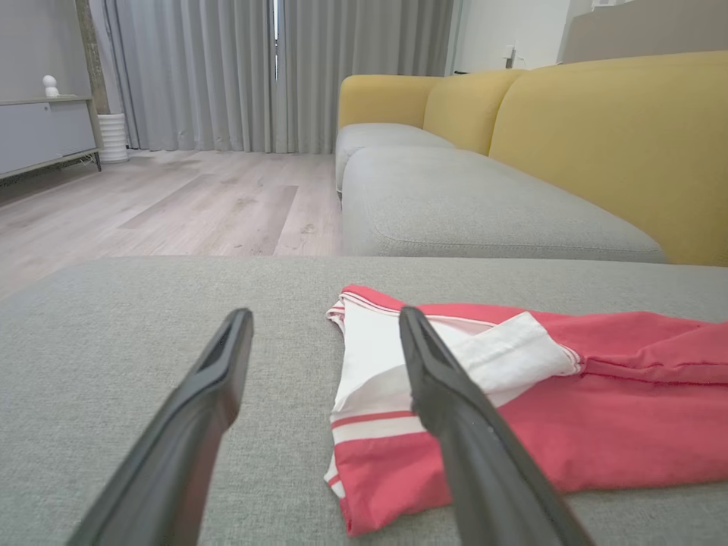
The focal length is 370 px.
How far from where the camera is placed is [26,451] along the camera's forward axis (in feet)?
0.590

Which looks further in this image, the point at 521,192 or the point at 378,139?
the point at 378,139

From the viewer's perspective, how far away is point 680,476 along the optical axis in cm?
19.3

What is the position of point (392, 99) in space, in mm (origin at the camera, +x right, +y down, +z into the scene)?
(191, -1199, 2633)

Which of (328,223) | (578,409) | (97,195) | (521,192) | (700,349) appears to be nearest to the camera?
(578,409)

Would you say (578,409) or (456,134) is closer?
(578,409)

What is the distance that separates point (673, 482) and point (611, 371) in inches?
2.71

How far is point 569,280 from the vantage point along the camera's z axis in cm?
42.2

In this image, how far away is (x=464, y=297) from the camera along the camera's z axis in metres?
0.361

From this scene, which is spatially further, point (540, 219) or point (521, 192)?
point (521, 192)

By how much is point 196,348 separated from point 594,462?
259 mm

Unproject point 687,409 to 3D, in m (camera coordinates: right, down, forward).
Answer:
(0.193, 0.082, 0.229)

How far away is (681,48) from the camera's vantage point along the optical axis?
3.635 feet

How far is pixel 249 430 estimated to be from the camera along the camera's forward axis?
0.207m

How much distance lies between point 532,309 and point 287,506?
10.63 inches

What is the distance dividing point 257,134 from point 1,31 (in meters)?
1.949

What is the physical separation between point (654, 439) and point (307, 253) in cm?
126.5

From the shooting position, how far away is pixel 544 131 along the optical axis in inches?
48.38

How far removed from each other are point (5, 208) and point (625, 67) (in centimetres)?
255.8

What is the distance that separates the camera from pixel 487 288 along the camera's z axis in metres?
0.387

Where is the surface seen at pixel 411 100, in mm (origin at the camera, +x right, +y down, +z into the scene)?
(320, -1190, 2636)

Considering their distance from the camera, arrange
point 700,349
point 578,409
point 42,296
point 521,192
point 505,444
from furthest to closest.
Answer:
1. point 521,192
2. point 42,296
3. point 700,349
4. point 578,409
5. point 505,444

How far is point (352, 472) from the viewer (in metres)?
0.178
